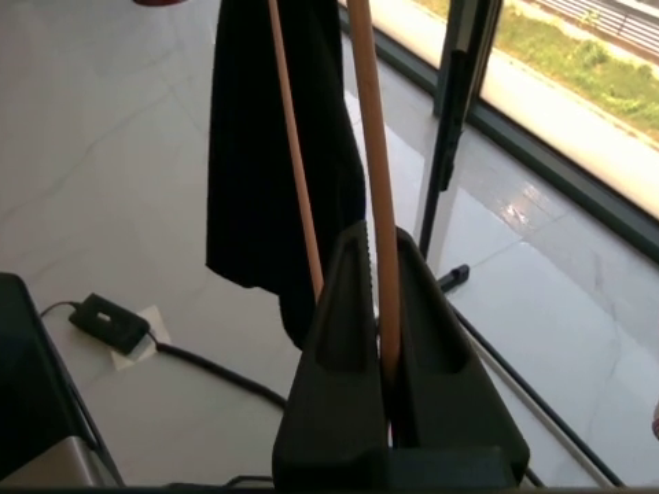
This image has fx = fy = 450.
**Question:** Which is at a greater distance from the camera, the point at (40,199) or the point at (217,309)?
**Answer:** the point at (40,199)

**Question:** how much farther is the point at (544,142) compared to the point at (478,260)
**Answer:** 0.19 m

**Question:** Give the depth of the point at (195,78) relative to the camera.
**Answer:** 1.63 m

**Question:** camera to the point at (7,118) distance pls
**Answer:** 1.65 m

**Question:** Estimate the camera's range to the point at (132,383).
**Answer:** 1.03 m

